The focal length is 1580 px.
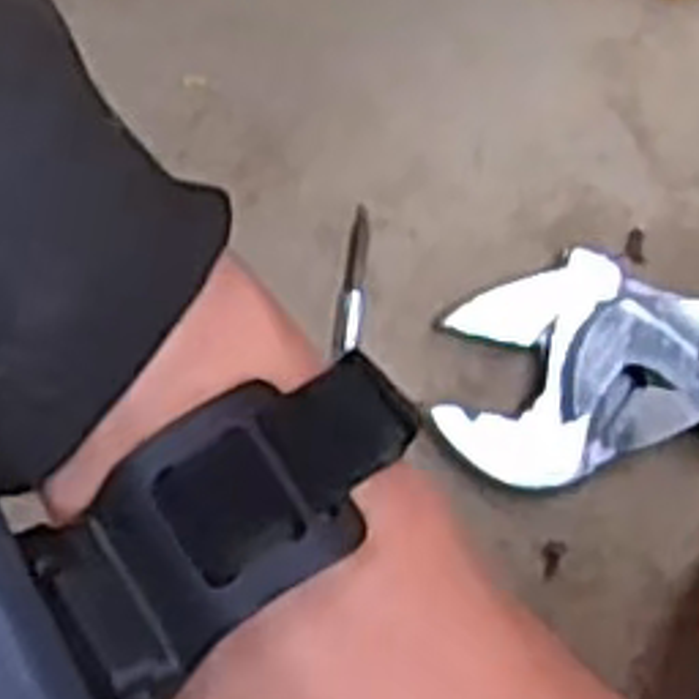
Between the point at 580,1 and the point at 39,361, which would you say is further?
the point at 580,1

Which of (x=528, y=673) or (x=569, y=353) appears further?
(x=569, y=353)

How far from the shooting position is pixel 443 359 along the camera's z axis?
25.72 inches

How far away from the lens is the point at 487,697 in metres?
0.272

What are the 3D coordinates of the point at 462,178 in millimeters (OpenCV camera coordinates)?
(47, -71, 656)

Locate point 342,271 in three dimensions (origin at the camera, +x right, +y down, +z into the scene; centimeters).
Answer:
(-0.3, -3.2, 64.8)

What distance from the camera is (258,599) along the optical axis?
0.890 feet

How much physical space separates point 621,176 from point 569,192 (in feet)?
0.078

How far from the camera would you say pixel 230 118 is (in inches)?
25.58

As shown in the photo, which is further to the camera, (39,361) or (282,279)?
(282,279)

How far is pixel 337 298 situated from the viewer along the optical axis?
647mm

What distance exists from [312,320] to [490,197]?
0.296 feet

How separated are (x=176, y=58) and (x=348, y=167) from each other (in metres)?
0.085

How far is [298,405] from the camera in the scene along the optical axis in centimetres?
28.4

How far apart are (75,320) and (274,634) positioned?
0.216 ft

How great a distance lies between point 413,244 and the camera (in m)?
0.652

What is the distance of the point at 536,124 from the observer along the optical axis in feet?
2.165

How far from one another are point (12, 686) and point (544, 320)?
1.299 feet

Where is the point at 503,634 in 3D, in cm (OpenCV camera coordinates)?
(2.7, 4.9, 27.9)

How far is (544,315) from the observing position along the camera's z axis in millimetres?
641

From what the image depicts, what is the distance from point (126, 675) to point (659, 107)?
17.83 inches
